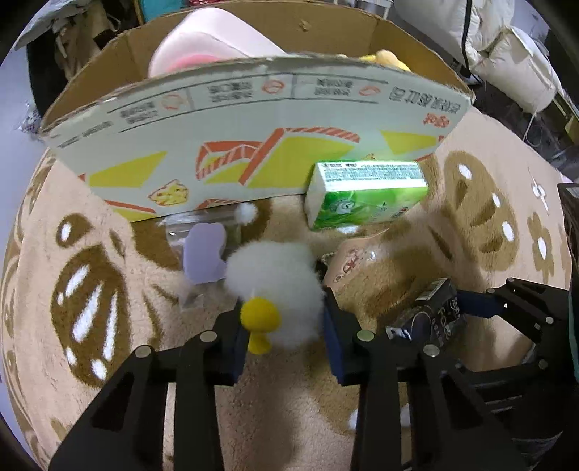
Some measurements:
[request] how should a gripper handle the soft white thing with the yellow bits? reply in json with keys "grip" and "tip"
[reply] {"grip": "gentle", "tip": "close the fingers slowly and don't squeeze it too hard"}
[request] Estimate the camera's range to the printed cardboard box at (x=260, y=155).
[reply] Around 11.4 centimeters.
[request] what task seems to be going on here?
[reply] picking up items, maybe to pack them
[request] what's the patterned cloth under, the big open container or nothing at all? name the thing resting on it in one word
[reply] box
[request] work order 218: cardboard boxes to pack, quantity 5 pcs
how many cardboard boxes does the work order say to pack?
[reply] the work order says to pack 5 pcs.
